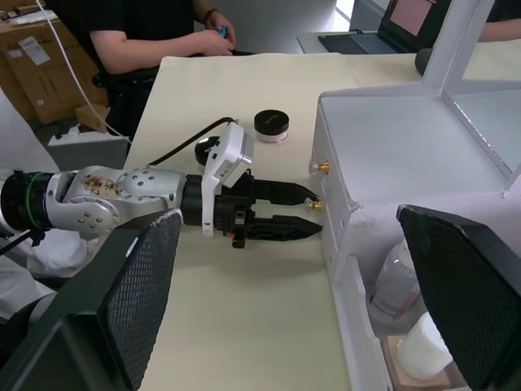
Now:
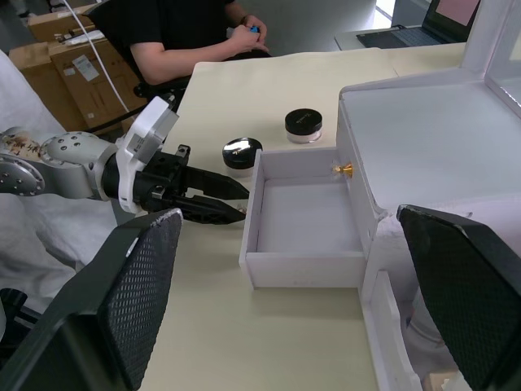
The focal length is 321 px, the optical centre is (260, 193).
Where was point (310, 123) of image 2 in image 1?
[278, 124]
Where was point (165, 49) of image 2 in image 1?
[127, 38]
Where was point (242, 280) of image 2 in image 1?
[222, 269]
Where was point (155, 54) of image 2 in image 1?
[116, 43]
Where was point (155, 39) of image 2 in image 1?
[117, 27]
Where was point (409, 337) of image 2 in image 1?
[372, 312]
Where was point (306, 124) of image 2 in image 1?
[274, 124]
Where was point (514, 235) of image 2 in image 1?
hidden
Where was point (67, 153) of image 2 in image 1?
moved
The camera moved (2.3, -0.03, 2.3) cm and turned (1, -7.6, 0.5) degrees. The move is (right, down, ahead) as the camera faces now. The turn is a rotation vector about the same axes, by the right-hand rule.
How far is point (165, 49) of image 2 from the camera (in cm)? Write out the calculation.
In image 1: (127, 38)
Lens distortion: small
Without the rotation = (127, 38) rotated by (-1, 7.6, -0.5) degrees = (174, 52)
Parallax in x = 174 - 165 = 9 px, too small to triangulate
Depth by eye ~ 95.6 cm
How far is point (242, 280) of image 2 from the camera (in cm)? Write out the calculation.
In image 1: (222, 269)
Lens distortion: small
Without the rotation = (222, 269) rotated by (-1, 7.6, -0.5) degrees = (265, 275)
Parallax in x = 265 - 242 = 23 px
Pixels from centre = 265 - 260 = 5 px
Depth = (focal length * move right - pixels from centre * move ahead) / parallax = (321 * 2.3 - 5 * 2.3) / 23 = (738.3 - 11.5) / 23 = 726.8 / 23 = 31.6 cm
